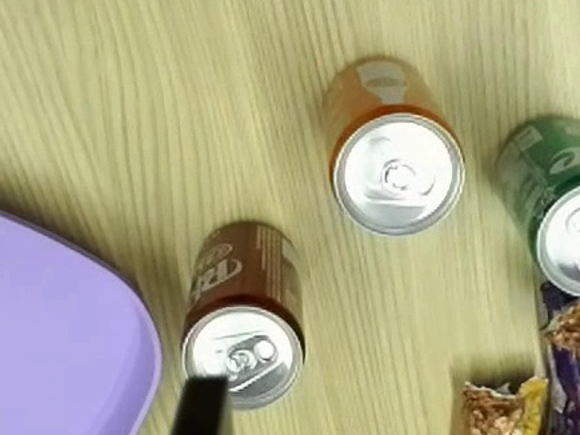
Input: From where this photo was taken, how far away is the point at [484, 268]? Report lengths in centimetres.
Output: 53.2
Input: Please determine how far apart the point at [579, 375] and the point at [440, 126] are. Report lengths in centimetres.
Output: 20.0
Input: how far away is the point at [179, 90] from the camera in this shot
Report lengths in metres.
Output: 0.496
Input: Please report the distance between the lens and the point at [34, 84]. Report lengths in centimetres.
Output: 49.5
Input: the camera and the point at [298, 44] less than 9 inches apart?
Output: no
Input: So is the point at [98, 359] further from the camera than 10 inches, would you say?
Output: yes
